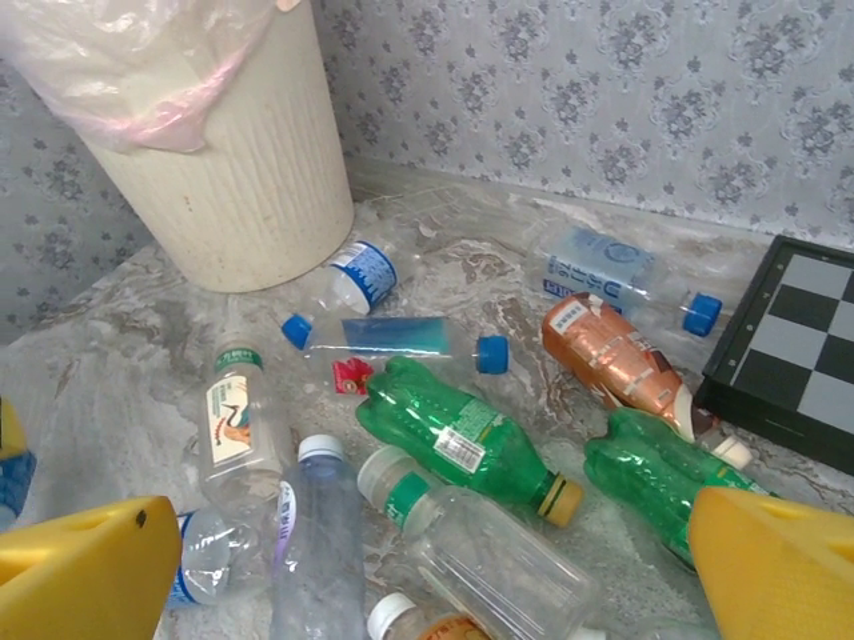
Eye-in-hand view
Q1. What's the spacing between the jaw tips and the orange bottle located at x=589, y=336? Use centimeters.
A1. 31

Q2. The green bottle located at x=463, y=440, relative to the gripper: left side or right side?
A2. right

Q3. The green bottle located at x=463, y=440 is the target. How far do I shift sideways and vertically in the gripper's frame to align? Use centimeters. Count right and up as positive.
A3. (2, -14)

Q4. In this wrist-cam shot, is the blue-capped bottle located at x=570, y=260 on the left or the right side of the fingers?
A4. right

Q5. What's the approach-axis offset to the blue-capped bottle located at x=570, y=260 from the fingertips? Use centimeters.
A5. 36

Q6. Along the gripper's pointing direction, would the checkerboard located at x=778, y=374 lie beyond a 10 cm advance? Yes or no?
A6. Yes

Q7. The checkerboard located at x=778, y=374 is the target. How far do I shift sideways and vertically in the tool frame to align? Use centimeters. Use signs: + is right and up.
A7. (24, -11)

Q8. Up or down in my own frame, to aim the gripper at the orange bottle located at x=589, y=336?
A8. down

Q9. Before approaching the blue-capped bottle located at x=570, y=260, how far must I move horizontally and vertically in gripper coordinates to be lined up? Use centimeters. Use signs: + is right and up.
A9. (12, -7)

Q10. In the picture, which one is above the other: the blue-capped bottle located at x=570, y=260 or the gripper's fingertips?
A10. The blue-capped bottle located at x=570, y=260

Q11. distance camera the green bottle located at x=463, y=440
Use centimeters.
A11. 34

